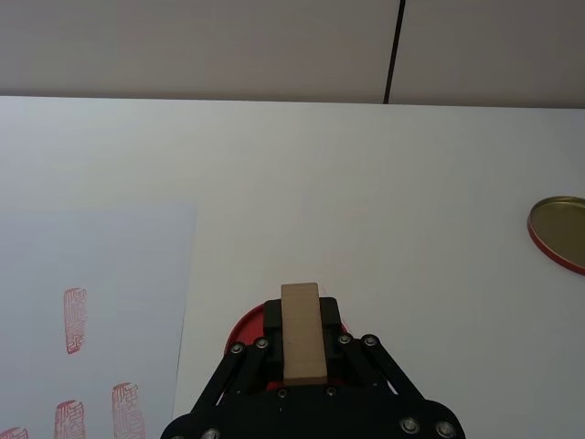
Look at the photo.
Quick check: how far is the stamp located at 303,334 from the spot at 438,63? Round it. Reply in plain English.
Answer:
The direct distance between the stamp located at 303,334 and the spot at 438,63 works out to 29 cm.
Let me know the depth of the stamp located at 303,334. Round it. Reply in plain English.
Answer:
The stamp located at 303,334 appears at a camera distance of 15 cm.
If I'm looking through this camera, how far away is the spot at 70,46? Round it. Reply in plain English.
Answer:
As far as I can tell, the spot at 70,46 is 34 cm from the camera.
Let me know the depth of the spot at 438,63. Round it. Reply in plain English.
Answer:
The spot at 438,63 lies at roughly 32 cm from the camera.
